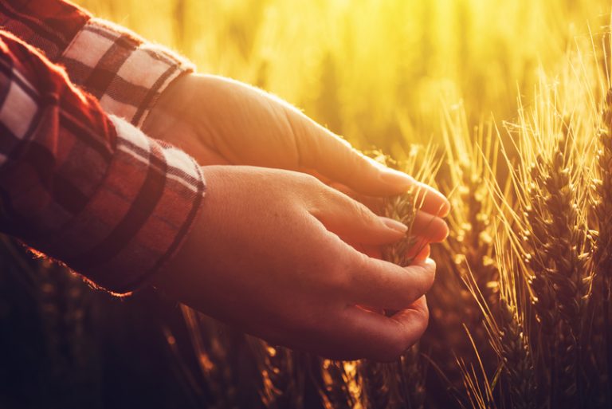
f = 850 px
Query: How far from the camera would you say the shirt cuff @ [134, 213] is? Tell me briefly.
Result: Along the camera's viewing axis, the shirt cuff @ [134, 213] is 513 mm out.
